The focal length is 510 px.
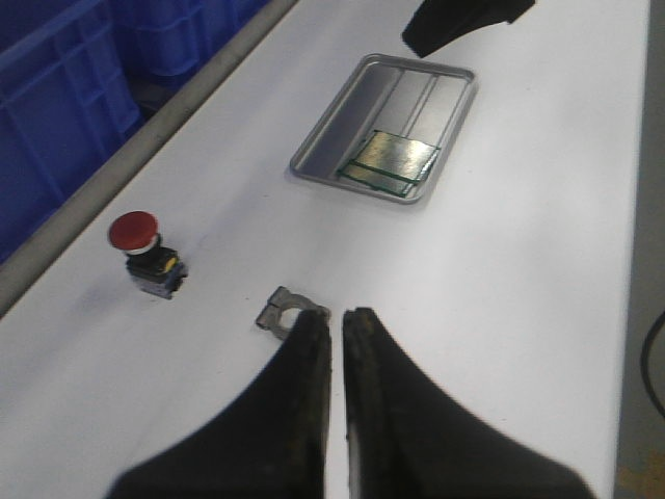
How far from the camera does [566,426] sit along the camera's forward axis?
349 millimetres

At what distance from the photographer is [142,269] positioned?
1.386 feet

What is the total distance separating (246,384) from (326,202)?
0.20 metres

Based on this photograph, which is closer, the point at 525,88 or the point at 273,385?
the point at 273,385

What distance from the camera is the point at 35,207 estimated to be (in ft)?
1.54

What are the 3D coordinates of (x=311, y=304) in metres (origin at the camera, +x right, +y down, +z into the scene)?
(-0.018, 0.064, 0.423)

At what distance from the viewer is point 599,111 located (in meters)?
0.56

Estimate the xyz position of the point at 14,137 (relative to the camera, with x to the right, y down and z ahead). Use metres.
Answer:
(-0.261, -0.072, 0.419)

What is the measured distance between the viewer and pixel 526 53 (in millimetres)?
651

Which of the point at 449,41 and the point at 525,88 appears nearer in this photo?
the point at 449,41

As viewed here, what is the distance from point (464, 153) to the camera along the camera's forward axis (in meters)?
0.54

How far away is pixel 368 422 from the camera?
0.08 m

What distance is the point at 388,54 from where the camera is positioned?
26.80 inches

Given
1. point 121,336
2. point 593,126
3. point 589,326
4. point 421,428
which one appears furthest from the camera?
point 593,126

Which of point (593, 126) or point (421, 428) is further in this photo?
point (593, 126)

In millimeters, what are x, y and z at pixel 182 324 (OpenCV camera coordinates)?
(-127, 83, 430)

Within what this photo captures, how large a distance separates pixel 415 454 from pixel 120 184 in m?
0.55

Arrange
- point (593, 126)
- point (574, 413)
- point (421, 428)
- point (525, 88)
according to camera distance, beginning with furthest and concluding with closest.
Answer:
point (525, 88), point (593, 126), point (574, 413), point (421, 428)

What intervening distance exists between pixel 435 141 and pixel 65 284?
392 millimetres

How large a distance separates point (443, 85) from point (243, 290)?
0.35 m

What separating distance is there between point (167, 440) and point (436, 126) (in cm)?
40.7

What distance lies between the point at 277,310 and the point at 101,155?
26.1cm

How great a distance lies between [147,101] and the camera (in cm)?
58.7
